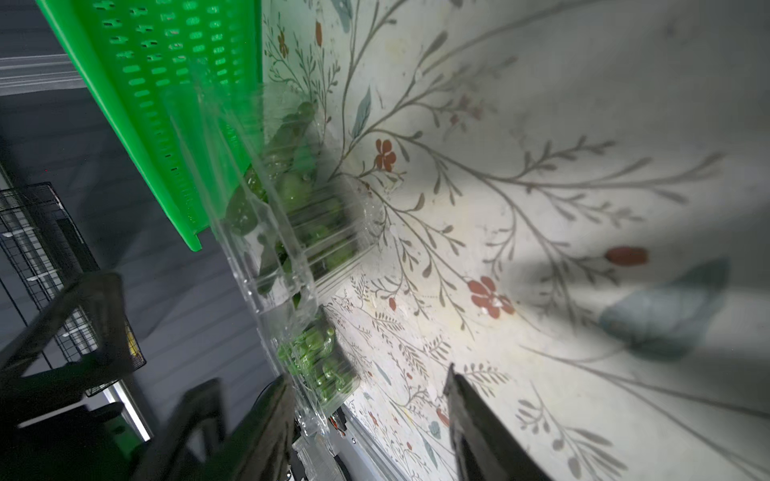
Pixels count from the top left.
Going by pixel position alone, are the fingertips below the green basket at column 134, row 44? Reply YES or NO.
YES.
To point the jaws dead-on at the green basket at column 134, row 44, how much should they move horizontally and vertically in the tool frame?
Move 0.13 metres left and 0.11 metres up.
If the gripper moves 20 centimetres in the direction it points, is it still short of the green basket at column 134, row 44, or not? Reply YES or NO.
NO
